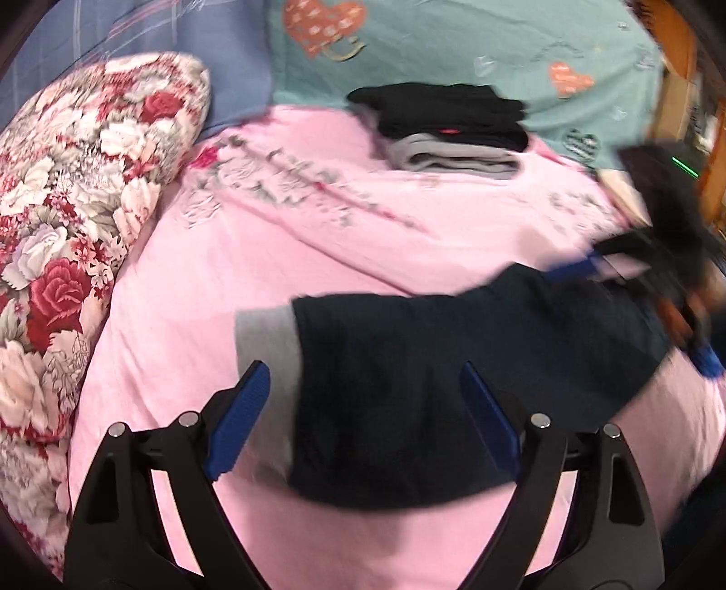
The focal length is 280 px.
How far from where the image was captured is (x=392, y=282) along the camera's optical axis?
24.7cm

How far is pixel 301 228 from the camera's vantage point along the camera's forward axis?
0.893 ft

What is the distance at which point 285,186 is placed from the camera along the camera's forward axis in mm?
317

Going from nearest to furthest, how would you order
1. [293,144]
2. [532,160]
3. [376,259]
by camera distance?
[376,259] → [293,144] → [532,160]

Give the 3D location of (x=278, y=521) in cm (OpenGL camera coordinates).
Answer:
(-5.0, -13.7, -11.7)

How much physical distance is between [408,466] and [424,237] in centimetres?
22.8

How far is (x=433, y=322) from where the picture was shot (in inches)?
7.44

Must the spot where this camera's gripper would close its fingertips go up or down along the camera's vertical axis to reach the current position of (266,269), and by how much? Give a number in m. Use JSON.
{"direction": "up", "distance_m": 0.053}

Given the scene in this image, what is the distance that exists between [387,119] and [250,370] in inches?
12.81

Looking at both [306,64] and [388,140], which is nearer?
[388,140]

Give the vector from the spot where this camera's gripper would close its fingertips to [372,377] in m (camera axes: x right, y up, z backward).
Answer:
(0.005, -0.013, -0.017)

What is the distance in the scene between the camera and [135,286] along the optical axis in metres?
0.204

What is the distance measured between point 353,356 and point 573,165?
793mm

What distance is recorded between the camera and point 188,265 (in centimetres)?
23.0

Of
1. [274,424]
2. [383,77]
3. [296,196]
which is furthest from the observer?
[383,77]

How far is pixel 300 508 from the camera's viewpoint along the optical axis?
0.125 m

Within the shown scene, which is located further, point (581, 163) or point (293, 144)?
point (581, 163)

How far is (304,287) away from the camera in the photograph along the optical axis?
0.233 metres

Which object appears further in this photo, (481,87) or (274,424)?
(481,87)

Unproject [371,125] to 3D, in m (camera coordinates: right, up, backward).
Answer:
(0.014, 0.266, -0.398)

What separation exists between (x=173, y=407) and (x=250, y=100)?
1.528ft

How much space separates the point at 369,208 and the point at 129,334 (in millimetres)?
278

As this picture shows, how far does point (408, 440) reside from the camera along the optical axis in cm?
13.4

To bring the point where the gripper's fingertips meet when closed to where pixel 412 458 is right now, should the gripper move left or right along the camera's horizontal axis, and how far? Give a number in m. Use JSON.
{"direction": "right", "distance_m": 0.027}

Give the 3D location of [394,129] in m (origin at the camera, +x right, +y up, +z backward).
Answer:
(0.039, 0.203, -0.312)

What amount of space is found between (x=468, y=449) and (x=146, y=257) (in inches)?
12.98

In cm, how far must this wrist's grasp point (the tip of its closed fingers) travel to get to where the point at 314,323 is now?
3.9
